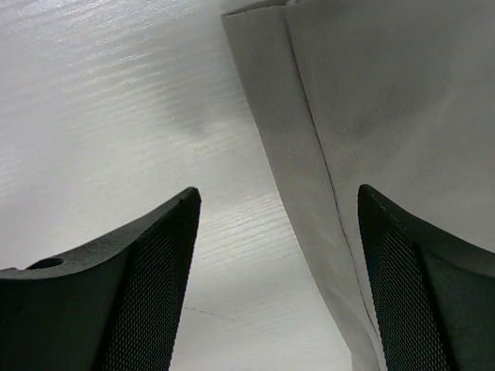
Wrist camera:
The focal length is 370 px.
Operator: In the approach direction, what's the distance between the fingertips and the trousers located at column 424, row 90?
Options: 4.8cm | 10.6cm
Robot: 4.8cm
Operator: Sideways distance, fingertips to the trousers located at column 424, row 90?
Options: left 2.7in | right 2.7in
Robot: right 2.7in
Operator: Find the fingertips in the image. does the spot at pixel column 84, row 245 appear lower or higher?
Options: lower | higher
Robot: lower
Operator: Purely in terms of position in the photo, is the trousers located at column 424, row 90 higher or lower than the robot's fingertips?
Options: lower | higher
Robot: higher
